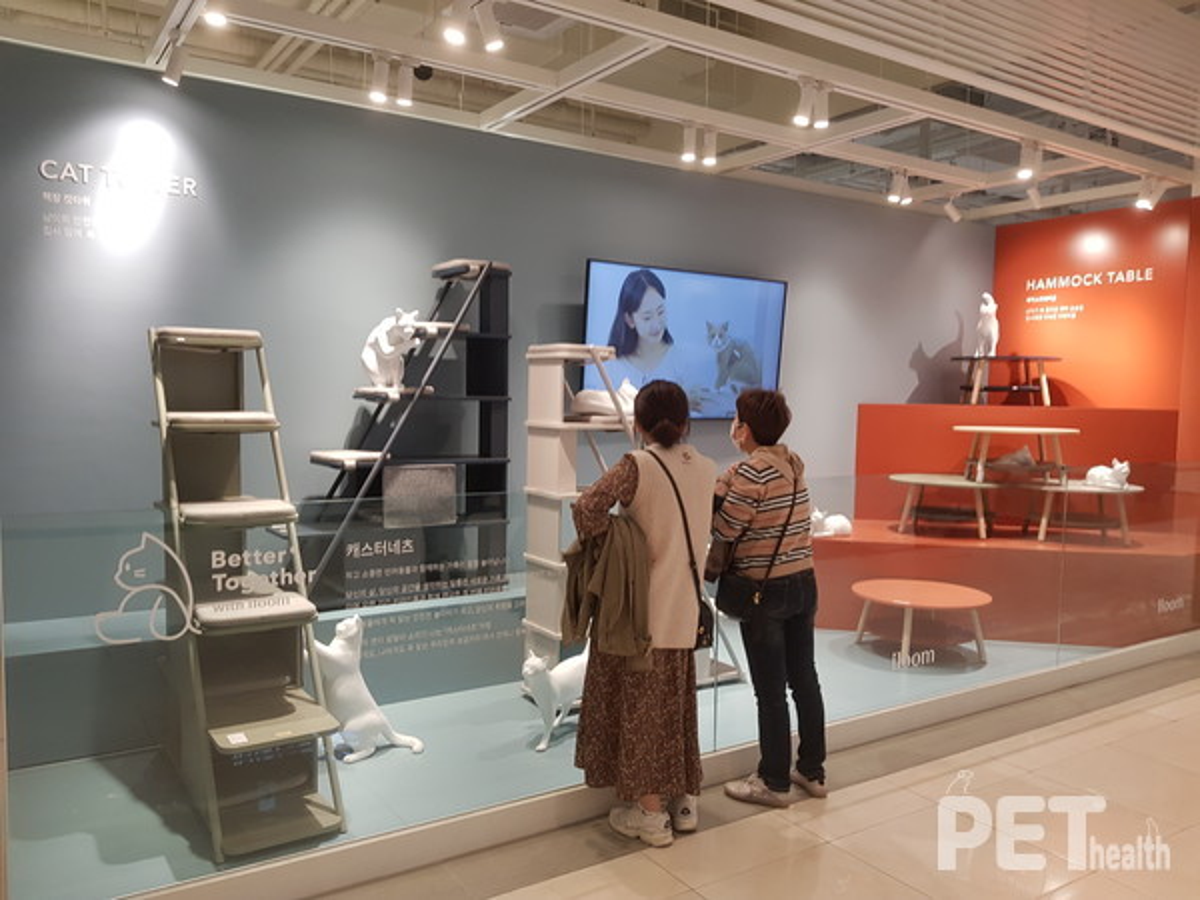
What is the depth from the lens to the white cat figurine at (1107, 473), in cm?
543.6
